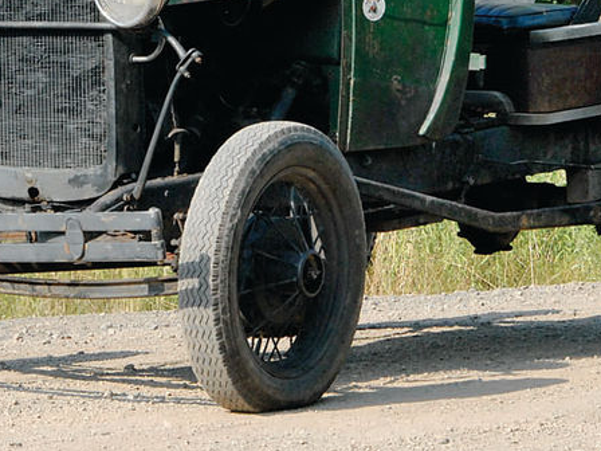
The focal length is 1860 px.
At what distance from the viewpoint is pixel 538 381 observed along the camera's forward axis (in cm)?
668

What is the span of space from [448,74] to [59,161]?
1.56m

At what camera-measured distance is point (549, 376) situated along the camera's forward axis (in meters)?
6.81

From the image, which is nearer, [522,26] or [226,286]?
[226,286]

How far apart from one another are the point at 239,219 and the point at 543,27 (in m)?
2.29

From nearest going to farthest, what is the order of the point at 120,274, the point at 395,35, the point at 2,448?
the point at 2,448 → the point at 395,35 → the point at 120,274

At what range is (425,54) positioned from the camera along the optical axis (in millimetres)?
6851

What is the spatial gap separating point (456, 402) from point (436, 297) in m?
3.46

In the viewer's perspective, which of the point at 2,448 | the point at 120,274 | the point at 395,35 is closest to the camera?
the point at 2,448

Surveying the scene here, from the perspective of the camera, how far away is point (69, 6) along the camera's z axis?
20.1 feet

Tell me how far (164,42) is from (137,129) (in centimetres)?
33

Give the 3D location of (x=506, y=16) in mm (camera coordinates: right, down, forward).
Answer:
(822, -833, 7441)

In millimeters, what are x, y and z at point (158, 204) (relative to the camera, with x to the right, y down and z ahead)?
(-455, -67, 5979)

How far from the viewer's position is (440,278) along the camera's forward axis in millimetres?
10706

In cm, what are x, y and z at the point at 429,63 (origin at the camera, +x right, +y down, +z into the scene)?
(48, -60, 687)

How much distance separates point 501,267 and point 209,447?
589 cm

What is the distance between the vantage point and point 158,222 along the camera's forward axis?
552 centimetres

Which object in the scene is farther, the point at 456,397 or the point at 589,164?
the point at 589,164

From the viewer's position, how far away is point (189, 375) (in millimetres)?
7016

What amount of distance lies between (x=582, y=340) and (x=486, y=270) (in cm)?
301

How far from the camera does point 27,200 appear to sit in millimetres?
6264

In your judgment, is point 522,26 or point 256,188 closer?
point 256,188

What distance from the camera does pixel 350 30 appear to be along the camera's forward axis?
6.56m
